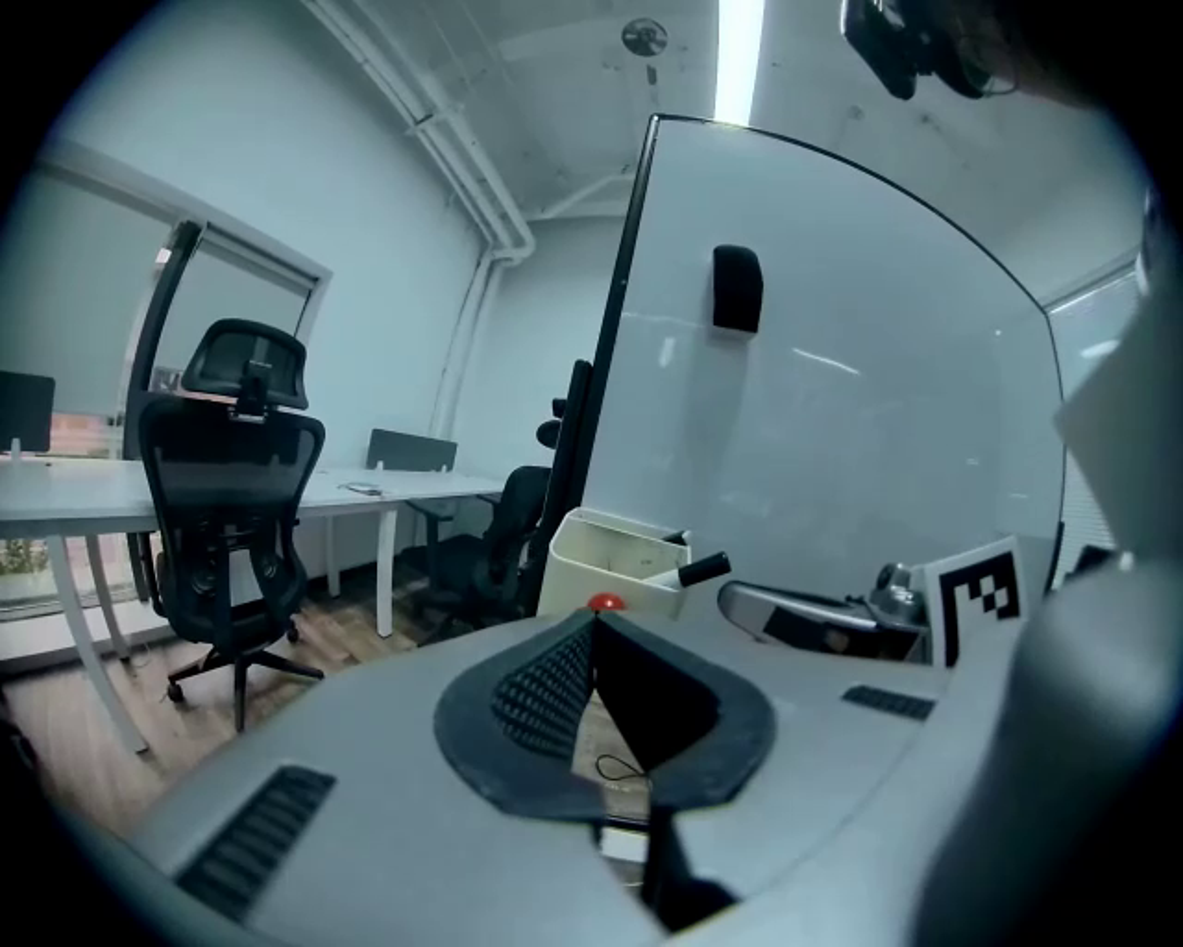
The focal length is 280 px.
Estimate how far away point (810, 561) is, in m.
0.271
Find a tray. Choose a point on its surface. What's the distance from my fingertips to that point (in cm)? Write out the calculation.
Where the fingertips would meet: at (608, 601), depth ≈ 11.0 cm
Tray: at (603, 552), depth ≈ 26.1 cm
Ahead = object depth - fingertip depth = 26.1 - 11.0 = 15.1 cm
Right of the fingertips ≈ 0.6 cm
Down from the fingertips ≈ 2.2 cm
Total distance = sqrt(ahead^2 + right^2 + down^2) = sqrt(15.1^2 + 0.6^2 + 2.2^2) = 15.3 cm
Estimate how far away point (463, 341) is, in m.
2.082
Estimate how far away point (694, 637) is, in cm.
8.4
